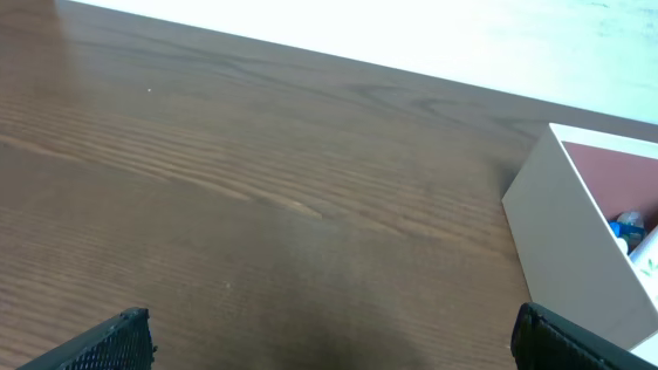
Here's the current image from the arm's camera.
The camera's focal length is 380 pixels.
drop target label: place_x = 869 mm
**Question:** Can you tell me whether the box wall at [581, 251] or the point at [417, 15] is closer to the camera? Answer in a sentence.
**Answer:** Comparing the box wall at [581, 251] and the point at [417, 15], the smaller distance from the camera belongs to the box wall.

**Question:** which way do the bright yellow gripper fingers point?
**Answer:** The fingers are black, not yellow; they point up and inward.

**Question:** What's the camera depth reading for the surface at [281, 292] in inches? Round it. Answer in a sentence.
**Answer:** From the lens, the surface at [281, 292] is about 10 in away.

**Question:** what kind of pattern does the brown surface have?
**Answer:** wood grain streaks

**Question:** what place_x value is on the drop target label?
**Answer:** The drop target label gives place_x as 869 mm.

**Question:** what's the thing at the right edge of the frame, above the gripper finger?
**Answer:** It's an open white box or bin with a few small items inside.

